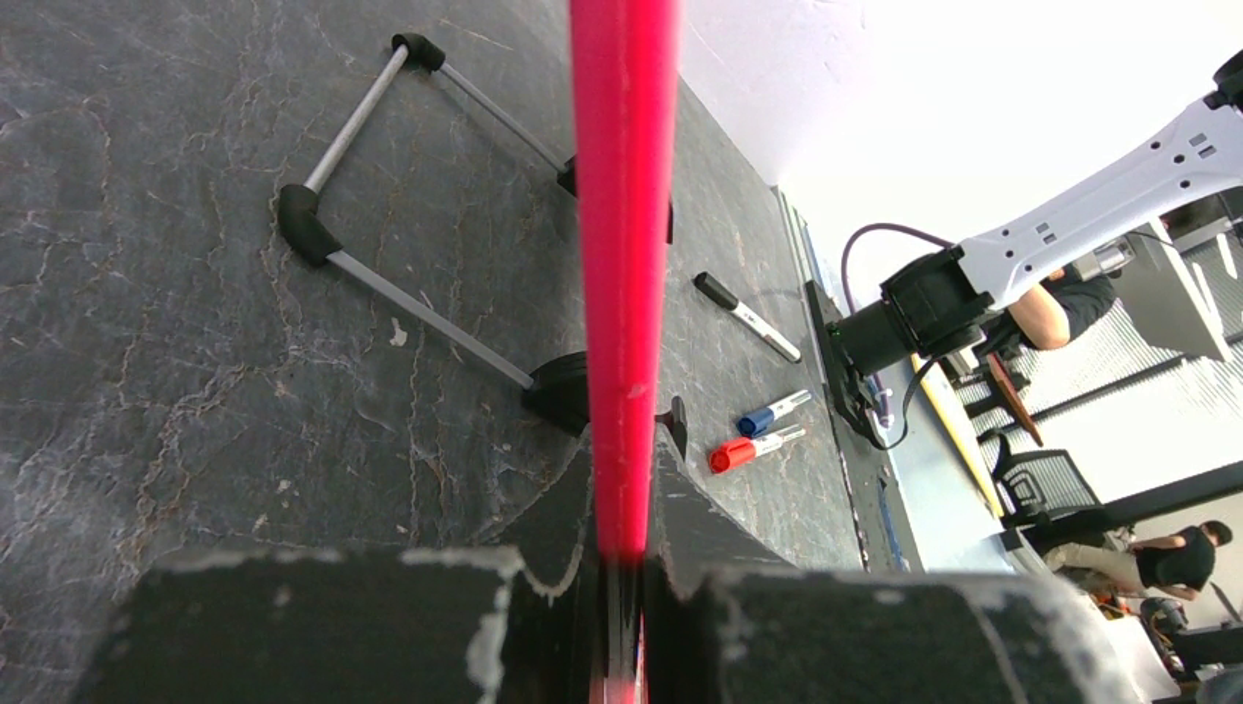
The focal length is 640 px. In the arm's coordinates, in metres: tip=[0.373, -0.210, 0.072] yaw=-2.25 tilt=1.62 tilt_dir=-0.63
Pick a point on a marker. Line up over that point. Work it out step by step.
Marker: pixel (710, 286)
Where the gripper would land: (451, 535)
Error right in the image ≈ 0.158 m
Error up in the image ≈ 0.250 m
Image right, in the arm's axes = (cos(yaw), sin(yaw)) = (cos(-2.25), sin(-2.25)) = (-0.628, -0.778)
Image up, in the arm's axes = (-sin(yaw), cos(yaw)) = (0.778, -0.628)
Move = error right · image right + error up · image up = 0.158 · (-0.628, -0.778) + 0.250 · (0.778, -0.628) = (0.095, -0.280) m
New position = tip + move = (0.373, -0.210) + (0.095, -0.280) = (0.468, -0.490) m
Length of the move = √(0.095² + (-0.280)²) = 0.296 m
Lined up to begin with (within 0.02 m)? 0.296 ≥ 0.02, so no
